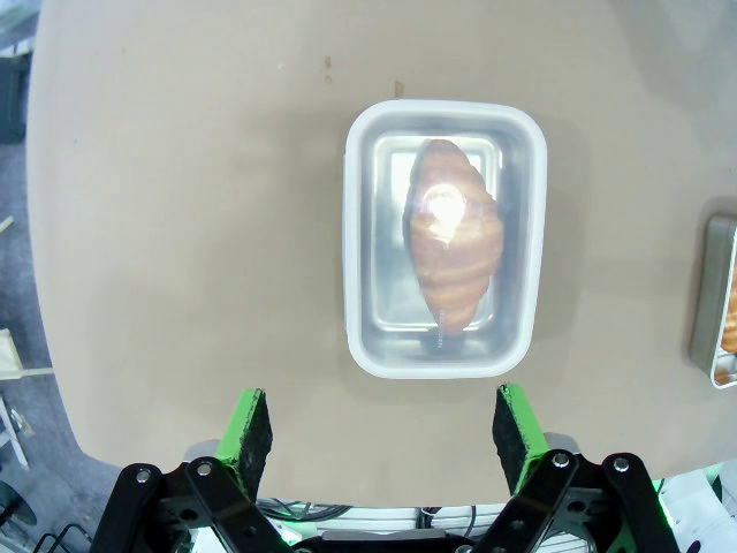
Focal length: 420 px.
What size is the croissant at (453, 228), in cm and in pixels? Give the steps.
True size ≈ 13.0 cm
Edges: (429, 143), (476, 311)
Apparent size = √((476 − 429)² + (311 − 143)²) = 174 px
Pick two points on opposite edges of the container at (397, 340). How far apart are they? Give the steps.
True size ≈ 14.0 cm
Edges: (343, 239), (541, 239)
Apparent size = 541 − 343 = 198 px
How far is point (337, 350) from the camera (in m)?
0.356
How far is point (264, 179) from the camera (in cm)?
31.7
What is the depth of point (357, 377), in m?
0.363
